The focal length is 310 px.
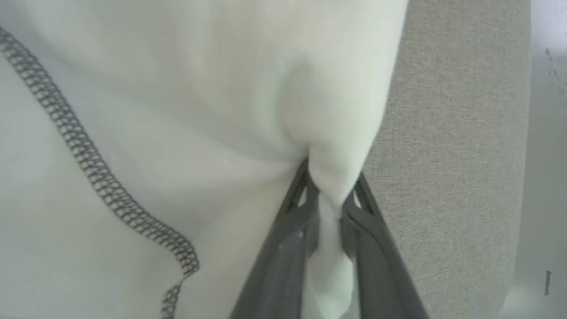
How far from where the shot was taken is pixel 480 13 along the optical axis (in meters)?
0.19

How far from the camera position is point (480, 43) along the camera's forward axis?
192 millimetres

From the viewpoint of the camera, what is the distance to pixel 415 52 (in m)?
0.18

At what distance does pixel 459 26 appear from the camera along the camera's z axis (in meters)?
0.19

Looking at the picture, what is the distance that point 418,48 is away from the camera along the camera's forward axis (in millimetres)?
178
